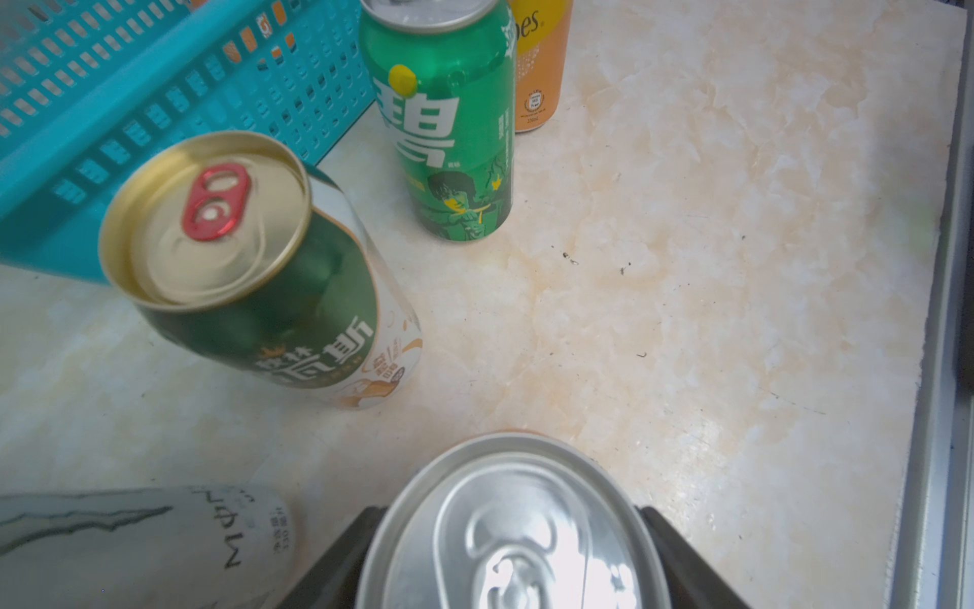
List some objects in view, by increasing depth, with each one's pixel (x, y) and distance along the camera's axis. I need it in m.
1. dark green can: [240, 253], 0.083 m
2. green soda can: [442, 73], 0.121 m
3. orange can: [543, 26], 0.185 m

